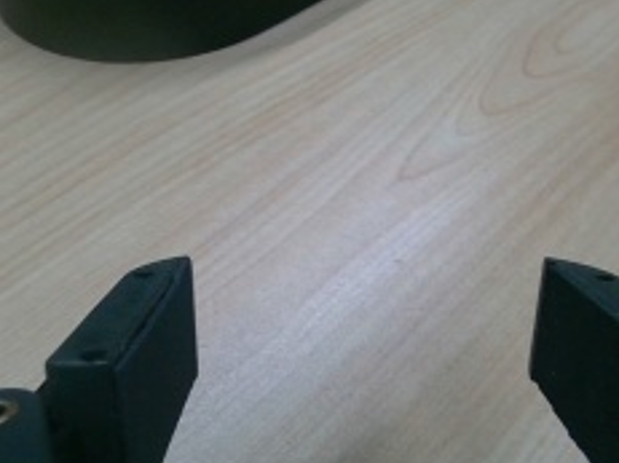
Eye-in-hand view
<question>Depth reading at the point at (384, 258)?</question>
<answer>17.1 centimetres.</answer>
<question>What's the camera's distance to the point at (424, 279)?</question>
<answer>16.6 centimetres.</answer>
<question>Depth to the point at (280, 124), please.</question>
<answer>20.9 centimetres.</answer>
<question>The point at (17, 410) is how far from the camera?</question>
<answer>6.5 centimetres.</answer>
<question>How far away from the viewer does the point at (229, 25) sit?</question>
<answer>23.2 centimetres.</answer>
<question>What is the Euclidean distance between the point at (384, 258) and the point at (424, 279)?</question>
<answer>1.3 centimetres.</answer>
